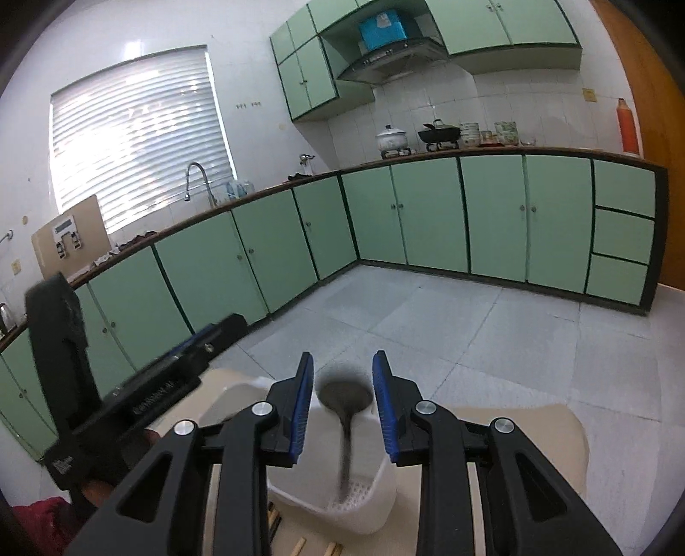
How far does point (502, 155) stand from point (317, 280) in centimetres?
144.1

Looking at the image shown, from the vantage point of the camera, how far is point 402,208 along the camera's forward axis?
161.1cm

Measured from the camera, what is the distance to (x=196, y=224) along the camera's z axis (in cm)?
122.7

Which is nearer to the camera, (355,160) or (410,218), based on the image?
(410,218)

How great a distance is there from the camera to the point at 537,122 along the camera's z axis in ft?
3.478

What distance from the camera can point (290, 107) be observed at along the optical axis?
76.30 inches

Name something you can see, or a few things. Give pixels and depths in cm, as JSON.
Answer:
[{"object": "spoon", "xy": [345, 411], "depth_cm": 11.6}, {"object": "white holder", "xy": [368, 509], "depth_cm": 11.4}]

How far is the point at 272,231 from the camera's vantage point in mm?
1551

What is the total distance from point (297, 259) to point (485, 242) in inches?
46.60

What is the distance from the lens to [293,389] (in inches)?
3.92

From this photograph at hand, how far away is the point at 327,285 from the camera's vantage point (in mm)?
1945

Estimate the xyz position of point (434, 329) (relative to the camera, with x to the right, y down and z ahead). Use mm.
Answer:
(437, 180, 1192)

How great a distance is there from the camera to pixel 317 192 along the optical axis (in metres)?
1.758

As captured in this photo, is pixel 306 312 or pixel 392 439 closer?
pixel 392 439

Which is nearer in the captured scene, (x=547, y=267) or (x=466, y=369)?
(x=466, y=369)

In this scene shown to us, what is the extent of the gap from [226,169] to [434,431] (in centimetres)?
218.2

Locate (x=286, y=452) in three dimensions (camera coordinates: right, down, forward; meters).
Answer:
(-0.017, 0.049, 0.068)

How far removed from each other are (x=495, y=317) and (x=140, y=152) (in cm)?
247.7
